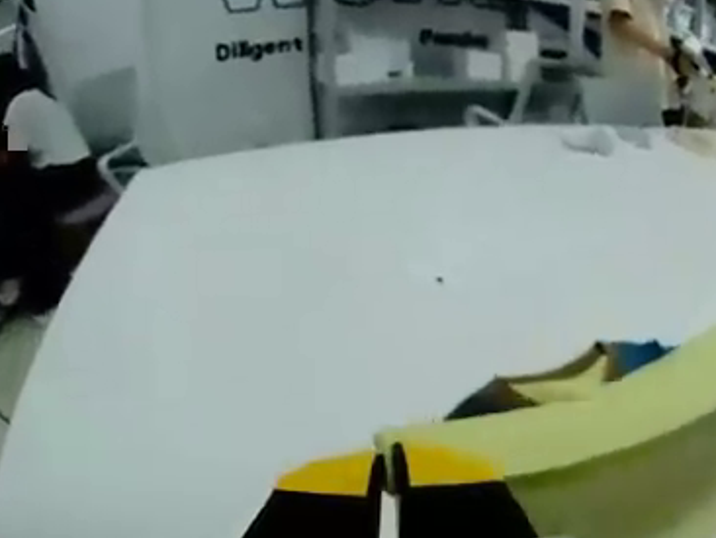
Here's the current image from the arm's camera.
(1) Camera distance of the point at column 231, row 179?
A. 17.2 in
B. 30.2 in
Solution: B
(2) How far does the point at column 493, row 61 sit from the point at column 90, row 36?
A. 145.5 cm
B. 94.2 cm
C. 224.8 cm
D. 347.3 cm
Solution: C
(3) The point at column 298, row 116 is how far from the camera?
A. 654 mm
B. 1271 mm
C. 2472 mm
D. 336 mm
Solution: C
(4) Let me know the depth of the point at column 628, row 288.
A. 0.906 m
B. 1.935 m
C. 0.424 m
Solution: C
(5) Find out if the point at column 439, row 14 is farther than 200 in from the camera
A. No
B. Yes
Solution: A
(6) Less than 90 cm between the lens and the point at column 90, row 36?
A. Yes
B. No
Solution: B
